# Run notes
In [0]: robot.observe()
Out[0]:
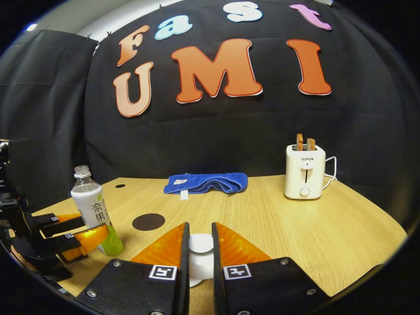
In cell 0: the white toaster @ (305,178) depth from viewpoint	36.4 cm.
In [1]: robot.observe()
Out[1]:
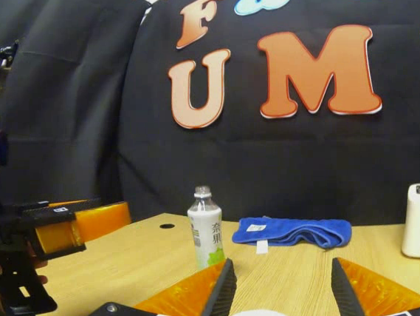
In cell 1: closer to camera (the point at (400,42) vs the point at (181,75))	The point at (400,42).
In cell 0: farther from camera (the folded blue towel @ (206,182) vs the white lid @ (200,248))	The folded blue towel.
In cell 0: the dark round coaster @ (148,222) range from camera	35.6 cm.
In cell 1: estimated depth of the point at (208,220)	37.2 cm.
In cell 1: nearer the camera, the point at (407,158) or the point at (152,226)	The point at (407,158).
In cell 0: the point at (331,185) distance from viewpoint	41.4 cm.
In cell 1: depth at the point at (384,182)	48.5 cm.
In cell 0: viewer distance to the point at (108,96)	74.0 cm.
